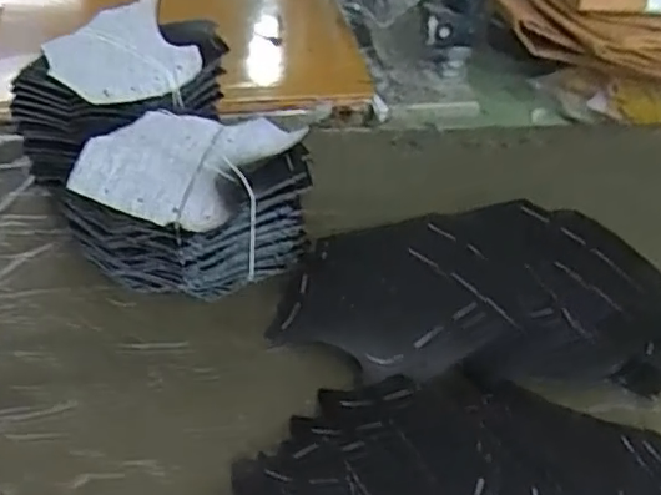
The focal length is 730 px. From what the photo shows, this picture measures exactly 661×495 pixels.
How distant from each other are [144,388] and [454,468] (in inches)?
7.33

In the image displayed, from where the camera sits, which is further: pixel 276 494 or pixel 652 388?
pixel 652 388

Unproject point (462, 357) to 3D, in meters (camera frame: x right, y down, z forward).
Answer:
(0.077, 0.065, 0.437)

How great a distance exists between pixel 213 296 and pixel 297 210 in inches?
3.17

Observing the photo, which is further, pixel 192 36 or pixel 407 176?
pixel 407 176

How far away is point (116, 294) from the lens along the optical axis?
0.48m

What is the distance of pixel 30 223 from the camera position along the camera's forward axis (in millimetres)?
519

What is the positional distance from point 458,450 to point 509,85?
54.1 centimetres

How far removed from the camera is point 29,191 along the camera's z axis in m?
0.55

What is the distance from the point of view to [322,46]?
0.81m

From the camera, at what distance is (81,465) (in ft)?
1.25

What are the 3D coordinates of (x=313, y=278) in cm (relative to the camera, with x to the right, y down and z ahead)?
(-1.2, 2.1, 48.8)

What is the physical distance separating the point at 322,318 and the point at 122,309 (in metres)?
0.13

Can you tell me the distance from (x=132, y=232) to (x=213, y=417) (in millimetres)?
122

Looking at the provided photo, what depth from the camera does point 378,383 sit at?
43.0cm

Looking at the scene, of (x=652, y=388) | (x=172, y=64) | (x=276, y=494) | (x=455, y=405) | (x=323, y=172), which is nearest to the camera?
(x=276, y=494)

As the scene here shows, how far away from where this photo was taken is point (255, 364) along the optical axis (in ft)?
1.48

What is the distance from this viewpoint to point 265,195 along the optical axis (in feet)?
1.50

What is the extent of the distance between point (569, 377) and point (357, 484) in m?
0.17

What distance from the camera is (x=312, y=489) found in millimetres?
353

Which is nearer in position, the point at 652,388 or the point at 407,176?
the point at 652,388

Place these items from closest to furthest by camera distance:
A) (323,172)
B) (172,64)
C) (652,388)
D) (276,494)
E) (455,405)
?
(276,494) → (455,405) → (652,388) → (172,64) → (323,172)

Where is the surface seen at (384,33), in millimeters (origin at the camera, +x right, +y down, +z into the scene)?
(54, -220, 782)
